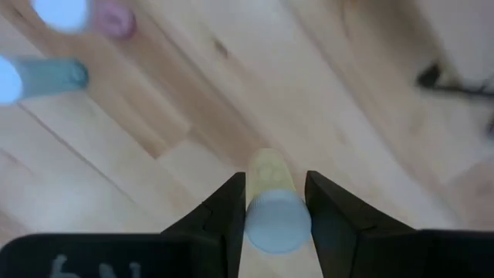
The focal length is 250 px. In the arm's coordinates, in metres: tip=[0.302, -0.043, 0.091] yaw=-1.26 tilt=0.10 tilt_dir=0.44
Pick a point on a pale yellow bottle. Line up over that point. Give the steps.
Pale yellow bottle: pixel (268, 202)
Spot straight below the gripper: (274, 182)
Offset right in the picture ≈ -0.004 m
Offset up in the picture ≈ 0.002 m
Picture right, in the arm's axes = (cos(yaw), sin(yaw)) = (cos(-1.26), sin(-1.26)) = (0.306, -0.952)
Picture up, in the arm's axes = (-sin(yaw), cos(yaw)) = (0.952, 0.306)
Move = offset right * picture right + offset up * picture up = -0.004 * (0.306, -0.952) + 0.002 * (0.952, 0.306) = (0.001, 0.004) m
New position = tip + move = (0.302, -0.043) + (0.001, 0.004) = (0.303, -0.039) m
Length of the move = sqrt(0.001^2 + 0.004^2) = 0.004 m
Already lined up (within 0.02 m)? 0.004 < 0.02, so yes
